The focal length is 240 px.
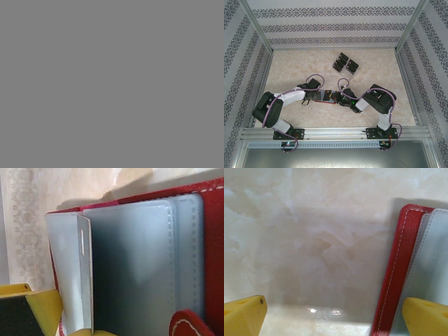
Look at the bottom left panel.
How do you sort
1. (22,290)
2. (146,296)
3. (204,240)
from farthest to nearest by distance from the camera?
1. (22,290)
2. (146,296)
3. (204,240)

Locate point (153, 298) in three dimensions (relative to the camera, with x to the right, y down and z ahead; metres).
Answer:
(0.015, 0.017, 0.087)

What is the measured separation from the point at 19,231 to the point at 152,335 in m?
0.322

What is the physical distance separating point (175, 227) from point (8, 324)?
0.366 feet

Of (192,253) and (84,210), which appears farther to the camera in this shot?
(84,210)

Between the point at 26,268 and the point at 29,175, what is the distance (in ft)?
0.444

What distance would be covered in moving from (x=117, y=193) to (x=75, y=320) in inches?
3.13

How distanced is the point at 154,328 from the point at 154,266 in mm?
24

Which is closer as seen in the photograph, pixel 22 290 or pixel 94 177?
pixel 94 177

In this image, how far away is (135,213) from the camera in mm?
90

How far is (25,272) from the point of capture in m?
0.350

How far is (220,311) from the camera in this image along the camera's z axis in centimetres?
6.5

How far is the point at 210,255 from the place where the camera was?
66 mm

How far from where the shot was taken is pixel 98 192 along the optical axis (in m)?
0.128

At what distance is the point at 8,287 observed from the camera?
0.812 feet

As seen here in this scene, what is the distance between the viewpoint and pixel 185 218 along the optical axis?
0.229 ft

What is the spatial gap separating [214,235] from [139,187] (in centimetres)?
4.2

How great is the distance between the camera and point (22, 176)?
311 mm

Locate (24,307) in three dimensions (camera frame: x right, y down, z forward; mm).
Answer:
(-53, 34, 141)

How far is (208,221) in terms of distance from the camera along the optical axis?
0.066 meters

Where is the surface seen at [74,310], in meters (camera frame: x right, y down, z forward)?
(-0.023, 0.035, 0.143)

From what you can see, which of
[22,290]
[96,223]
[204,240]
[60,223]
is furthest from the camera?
[22,290]

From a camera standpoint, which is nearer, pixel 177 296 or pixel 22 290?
pixel 177 296
